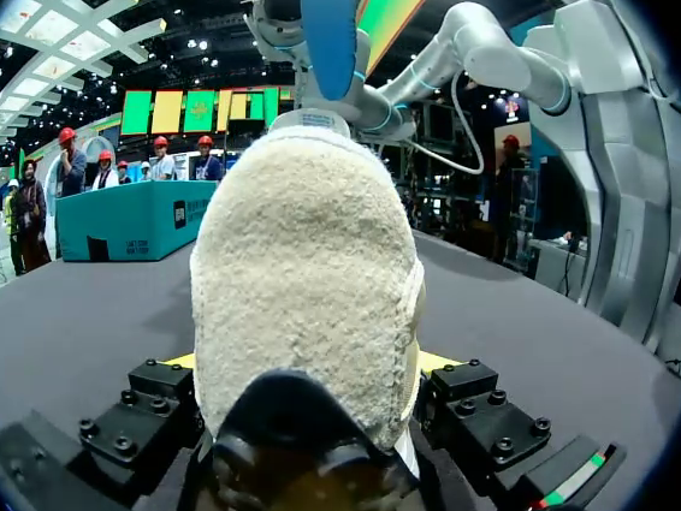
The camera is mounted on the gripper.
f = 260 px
Question: What depth would a depth sensor at the camera report for point column 406, row 166?
1: 9.38 metres
2: 4.82 metres
3: 18.23 metres
4: 2.48 metres
Answer: 4

Question: Tell me if point column 413, row 179 is beyond 4.9 metres from the camera.
1: No
2: Yes
Answer: 1

Question: What is the distance between point column 116, row 358 and point column 413, row 179, measured point to point?
1: 4.14 metres
2: 2.69 metres
Answer: 2

Question: Next, the distance between point column 131, row 95 and point column 406, row 166.
1: 16.24 metres
2: 5.53 metres
3: 9.48 metres
4: 27.85 metres
Answer: 2

Question: Estimate how far from the lens point column 116, row 358 is.
1: 0.07 metres
2: 0.21 metres
3: 0.12 metres
4: 0.38 metres
Answer: 3

Question: what is distance between point column 111, row 280 and point column 250, row 310
1: 0.25 metres
2: 0.36 metres
Answer: 2

Question: What's the range from the camera to point column 531, row 208?
1: 2.64 metres
2: 1.72 metres
3: 1.12 metres
Answer: 2

